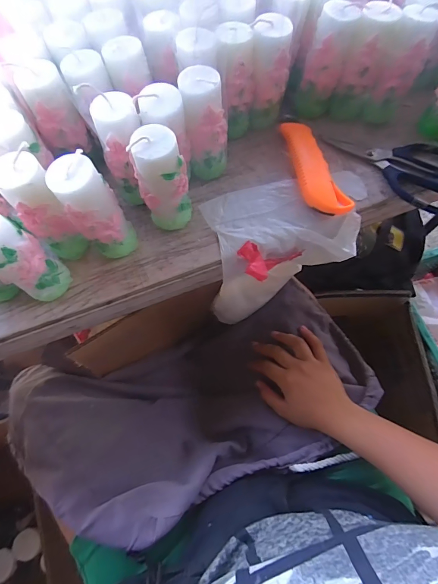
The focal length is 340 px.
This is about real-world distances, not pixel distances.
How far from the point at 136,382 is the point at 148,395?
2.8 cm

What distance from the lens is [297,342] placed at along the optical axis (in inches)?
18.54

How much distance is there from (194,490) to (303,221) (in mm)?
339

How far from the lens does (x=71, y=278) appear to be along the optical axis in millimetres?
339

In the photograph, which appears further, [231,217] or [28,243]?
[231,217]

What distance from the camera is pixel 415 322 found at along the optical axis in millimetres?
758

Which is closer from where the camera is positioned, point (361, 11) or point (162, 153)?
point (162, 153)

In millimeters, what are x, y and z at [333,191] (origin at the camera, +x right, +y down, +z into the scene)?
(119, -104, 355)

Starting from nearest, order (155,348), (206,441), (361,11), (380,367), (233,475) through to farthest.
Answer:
(361,11)
(233,475)
(206,441)
(155,348)
(380,367)

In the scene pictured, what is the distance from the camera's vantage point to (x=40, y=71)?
0.297 meters

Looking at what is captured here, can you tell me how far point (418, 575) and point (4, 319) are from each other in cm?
38.7

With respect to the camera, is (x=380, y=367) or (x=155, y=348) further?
(x=380, y=367)

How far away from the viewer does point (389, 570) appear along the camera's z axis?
0.231 metres

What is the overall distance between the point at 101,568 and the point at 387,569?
13.23 inches

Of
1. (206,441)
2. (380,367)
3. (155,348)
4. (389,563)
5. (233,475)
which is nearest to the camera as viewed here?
(389,563)

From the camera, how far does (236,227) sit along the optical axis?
0.368 meters

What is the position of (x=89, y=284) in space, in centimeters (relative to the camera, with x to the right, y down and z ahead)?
(-12.9, -0.8, 34.2)

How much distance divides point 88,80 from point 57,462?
1.367 ft

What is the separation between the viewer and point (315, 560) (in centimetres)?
24.2

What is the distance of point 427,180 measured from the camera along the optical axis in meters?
0.383

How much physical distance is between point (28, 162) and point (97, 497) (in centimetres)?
37.7

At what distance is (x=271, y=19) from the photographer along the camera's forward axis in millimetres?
322

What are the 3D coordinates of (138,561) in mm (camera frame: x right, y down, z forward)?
(-91, 303, 386)
